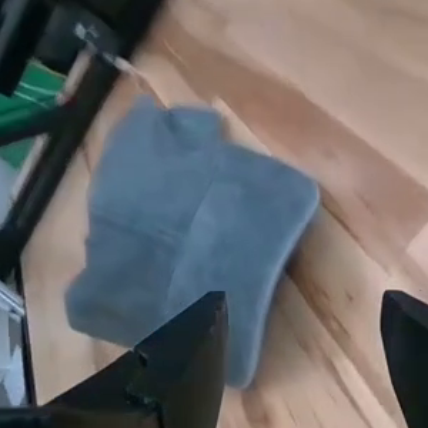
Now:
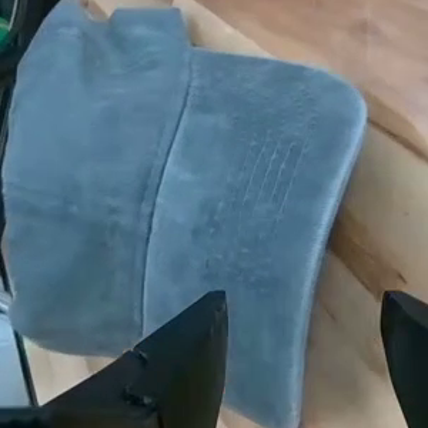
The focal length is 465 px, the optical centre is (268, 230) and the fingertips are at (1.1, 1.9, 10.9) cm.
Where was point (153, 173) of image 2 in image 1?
[188, 213]
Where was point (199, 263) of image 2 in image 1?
[209, 270]
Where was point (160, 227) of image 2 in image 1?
[188, 246]
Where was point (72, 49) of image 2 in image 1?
[150, 130]
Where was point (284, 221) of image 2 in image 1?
[264, 251]
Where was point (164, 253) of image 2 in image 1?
[188, 262]
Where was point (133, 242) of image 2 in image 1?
[171, 252]
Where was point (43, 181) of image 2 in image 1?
[119, 207]
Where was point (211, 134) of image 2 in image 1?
[228, 197]
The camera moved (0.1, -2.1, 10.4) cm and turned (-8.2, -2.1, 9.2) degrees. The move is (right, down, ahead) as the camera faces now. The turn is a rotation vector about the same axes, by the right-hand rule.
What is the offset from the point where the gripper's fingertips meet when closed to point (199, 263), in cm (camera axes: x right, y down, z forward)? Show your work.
In image 1: (209, 270)
Lens distortion: small
Corrected for the turn = (209, 270) rotated by (8.2, 2.1, -9.2) degrees = (228, 211)
Shift in y = 211 - 263 = -52 px
Pixels from centre = 211 - 230 = -19 px
Depth = (focal length × move down - pixels from centre × move ahead) / shift = (465 × (-2.1) - (-19) × 10.4) / (-52) = (-976.5 - (-197.6)) / (-52) = -778.9 / (-52) = 15.0 cm
Right of the camera = (x - centre x) × depth / focal length = (199 - 268) × 15.0 / 465 = -2.2 cm
Down from the camera = (y - centre y) × depth / focal length = (263 - 230) × 15.0 / 465 = 1.1 cm
Offset = (right, down, depth) - fingertips = (-2.2, 1.1, 15.0) - (1.1, 1.9, 10.9) = (-3.3, -0.8, 4.1) cm
Between the fingers? no
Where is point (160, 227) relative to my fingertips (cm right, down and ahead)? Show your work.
In image 1: (188, 246)
Lens distortion: small
Corrected for the turn = (188, 246) rotated by (8.2, 2.1, -9.2) degrees = (203, 191)
Shift in x = 203 - 160 = 43 px
Pixels from centre = 203 - 268 = -65 px
Depth = (focal length × move right - pixels from centre × move ahead) / shift = (465 × 0.1 - (-65) × 10.4) / 43 = (46.5 - (-676)) / 43 = 722.5 / 43 = 16.8 cm
Right of the camera = (x - centre x) × depth / focal length = (160 - 268) × 16.8 / 465 = -3.9 cm
Down from the camera = (y - centre y) × depth / focal length = (227 - 230) × 16.8 / 465 = -0.1 cm
Offset = (right, down, depth) - fingertips = (-3.9, -0.1, 16.8) - (1.1, 1.9, 10.9) = (-5.0, -2.0, 5.9) cm
Between the fingers? no
